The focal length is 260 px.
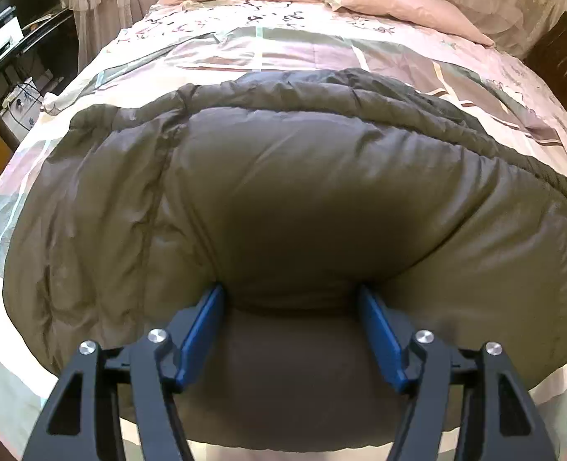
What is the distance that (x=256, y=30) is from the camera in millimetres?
424

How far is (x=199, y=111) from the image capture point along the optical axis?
4.61 inches

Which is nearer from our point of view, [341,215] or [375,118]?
[341,215]

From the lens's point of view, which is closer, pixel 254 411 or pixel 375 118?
pixel 254 411

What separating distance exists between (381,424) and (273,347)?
64mm

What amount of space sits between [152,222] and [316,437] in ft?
0.40

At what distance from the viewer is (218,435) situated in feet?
0.28

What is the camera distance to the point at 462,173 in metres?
0.10

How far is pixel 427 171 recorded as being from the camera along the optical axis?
0.313 feet

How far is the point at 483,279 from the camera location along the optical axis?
9.1 centimetres

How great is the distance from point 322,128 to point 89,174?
130 millimetres

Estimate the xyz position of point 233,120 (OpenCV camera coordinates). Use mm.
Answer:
(-23, -49, 105)

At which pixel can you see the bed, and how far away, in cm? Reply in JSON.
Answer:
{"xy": [288, 48], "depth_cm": 39.6}

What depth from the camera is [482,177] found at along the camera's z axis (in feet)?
0.33

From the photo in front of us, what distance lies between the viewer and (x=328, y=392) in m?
0.09

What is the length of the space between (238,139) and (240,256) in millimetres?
47

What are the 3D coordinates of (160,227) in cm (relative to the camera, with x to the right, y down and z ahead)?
(-5.7, -0.1, 10.8)
